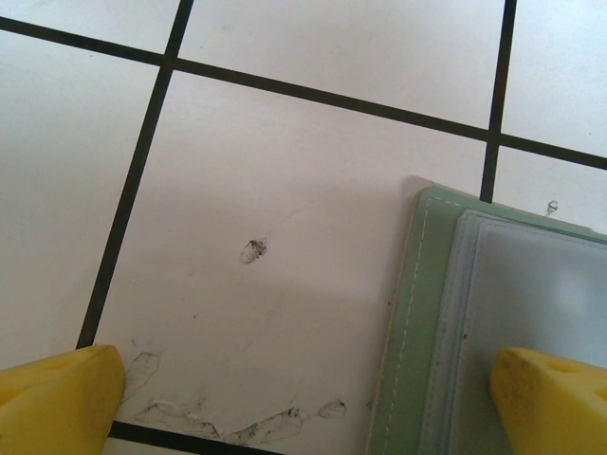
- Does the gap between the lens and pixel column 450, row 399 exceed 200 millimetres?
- Nope.
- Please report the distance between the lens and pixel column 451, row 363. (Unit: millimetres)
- Depth: 101 millimetres.
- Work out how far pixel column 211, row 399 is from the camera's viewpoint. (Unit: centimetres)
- Estimated at 9.6 centimetres.
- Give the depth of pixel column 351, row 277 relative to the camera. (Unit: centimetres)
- About 10.3 centimetres.
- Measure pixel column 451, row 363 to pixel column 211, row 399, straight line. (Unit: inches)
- Roughly 2.5 inches in a straight line.
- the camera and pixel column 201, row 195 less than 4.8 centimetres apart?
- Nope.
